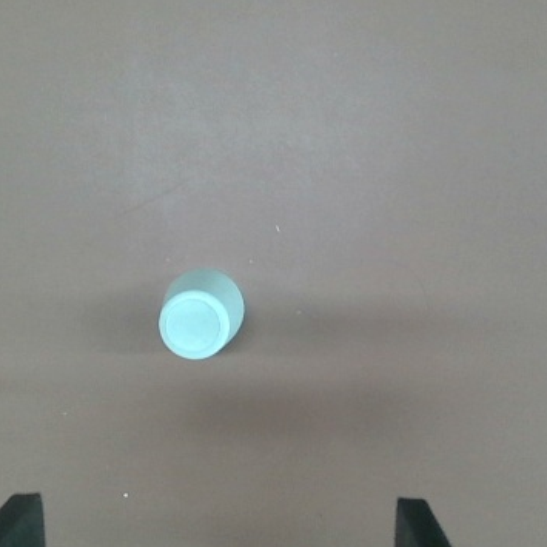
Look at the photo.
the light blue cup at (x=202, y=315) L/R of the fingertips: left
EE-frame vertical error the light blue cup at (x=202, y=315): up 8mm
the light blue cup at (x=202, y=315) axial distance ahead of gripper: 313mm
